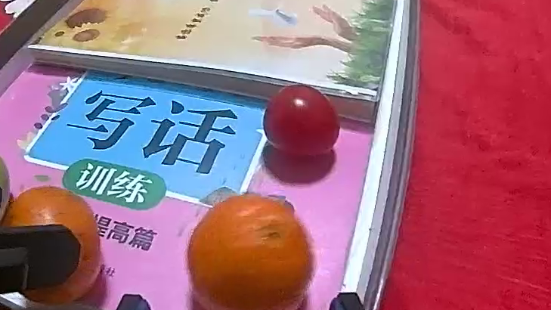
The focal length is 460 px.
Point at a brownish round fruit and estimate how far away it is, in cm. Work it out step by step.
Pixel: (250, 249)
Endpoints: (187, 258), (312, 258)
Apparent size = 312 - 187 = 125 px
Physical size ~ 3.8 cm
Depth = focal length * physical size / apparent size = 460 * 3.8 / 125 = 14.0 cm
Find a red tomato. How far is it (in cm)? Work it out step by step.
Pixel: (301, 119)
Endpoints: (264, 120), (338, 120)
Apparent size = 338 - 264 = 74 px
Physical size ~ 3.1 cm
Depth = focal length * physical size / apparent size = 460 * 3.1 / 74 = 19.3 cm
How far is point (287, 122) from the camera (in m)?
0.187
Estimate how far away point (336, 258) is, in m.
0.171
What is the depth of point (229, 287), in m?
0.135
